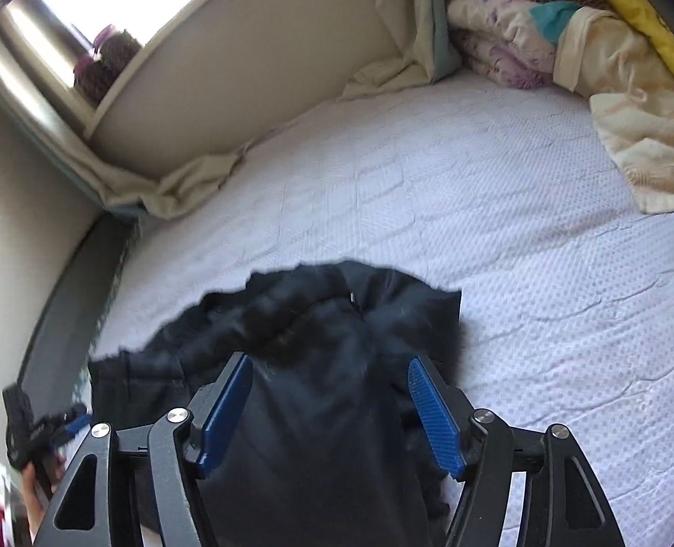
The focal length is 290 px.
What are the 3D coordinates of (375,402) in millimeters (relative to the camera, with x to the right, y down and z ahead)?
(24, 79, 163)

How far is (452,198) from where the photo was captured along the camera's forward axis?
0.306 meters

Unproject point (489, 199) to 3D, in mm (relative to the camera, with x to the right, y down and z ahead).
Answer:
(168, -83, 277)

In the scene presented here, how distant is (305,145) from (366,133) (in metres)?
0.187

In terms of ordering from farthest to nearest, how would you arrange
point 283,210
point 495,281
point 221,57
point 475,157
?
1. point 221,57
2. point 283,210
3. point 475,157
4. point 495,281

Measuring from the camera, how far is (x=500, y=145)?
0.315 meters

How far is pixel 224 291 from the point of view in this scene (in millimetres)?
463

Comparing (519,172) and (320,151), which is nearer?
(519,172)

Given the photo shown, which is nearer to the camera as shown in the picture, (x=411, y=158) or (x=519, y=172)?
(x=519, y=172)

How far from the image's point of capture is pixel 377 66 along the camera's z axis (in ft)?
2.113

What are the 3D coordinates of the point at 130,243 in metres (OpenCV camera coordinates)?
(-0.920, -0.149, 1.045)

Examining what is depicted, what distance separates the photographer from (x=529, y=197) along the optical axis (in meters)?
0.250

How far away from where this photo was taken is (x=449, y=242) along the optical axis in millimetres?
278

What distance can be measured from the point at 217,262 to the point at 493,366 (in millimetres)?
503

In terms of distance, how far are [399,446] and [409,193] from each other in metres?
0.293

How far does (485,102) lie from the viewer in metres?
0.390

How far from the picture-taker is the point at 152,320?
564 mm

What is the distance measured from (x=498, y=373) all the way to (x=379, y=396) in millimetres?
99

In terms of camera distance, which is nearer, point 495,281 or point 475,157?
point 495,281

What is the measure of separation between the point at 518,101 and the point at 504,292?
1.223ft

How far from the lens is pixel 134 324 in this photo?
616 millimetres

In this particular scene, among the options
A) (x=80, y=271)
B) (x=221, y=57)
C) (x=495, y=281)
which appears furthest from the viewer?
(x=80, y=271)

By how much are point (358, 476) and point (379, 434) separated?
0.030m
